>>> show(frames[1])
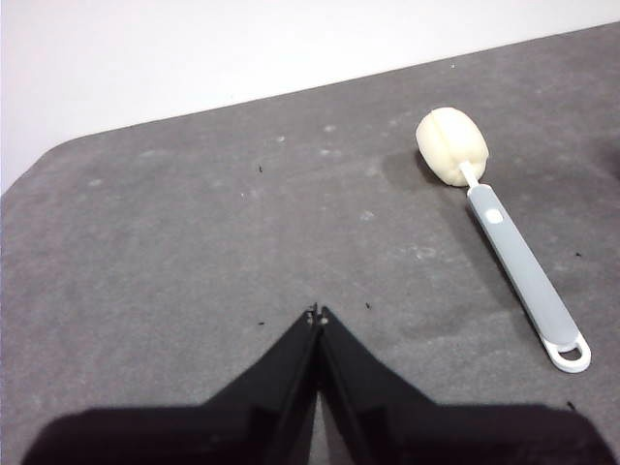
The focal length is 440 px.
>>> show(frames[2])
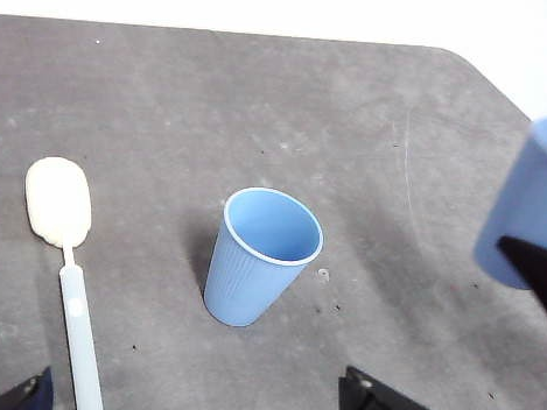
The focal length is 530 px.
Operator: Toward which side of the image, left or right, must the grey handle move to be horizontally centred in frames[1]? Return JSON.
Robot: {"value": "left"}
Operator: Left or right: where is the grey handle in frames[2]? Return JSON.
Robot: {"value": "left"}
